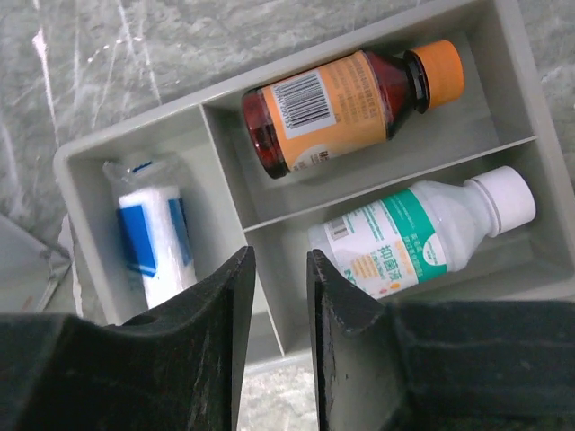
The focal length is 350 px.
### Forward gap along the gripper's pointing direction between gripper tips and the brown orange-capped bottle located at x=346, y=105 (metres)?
Approx. 0.051m.

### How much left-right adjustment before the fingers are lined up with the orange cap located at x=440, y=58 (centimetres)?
Just about 6.7cm to the right.

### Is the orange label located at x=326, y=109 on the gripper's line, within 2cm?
no

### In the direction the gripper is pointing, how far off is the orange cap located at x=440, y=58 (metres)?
Estimated 0.068m.

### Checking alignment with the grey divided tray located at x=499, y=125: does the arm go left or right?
The grey divided tray located at x=499, y=125? right.

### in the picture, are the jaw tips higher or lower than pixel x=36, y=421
In the picture, the jaw tips appear higher than pixel x=36, y=421.

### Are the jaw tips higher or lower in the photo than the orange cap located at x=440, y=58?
The jaw tips are lower in the photo.

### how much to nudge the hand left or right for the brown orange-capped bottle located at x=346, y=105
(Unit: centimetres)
I'd say 2.6cm to the right.

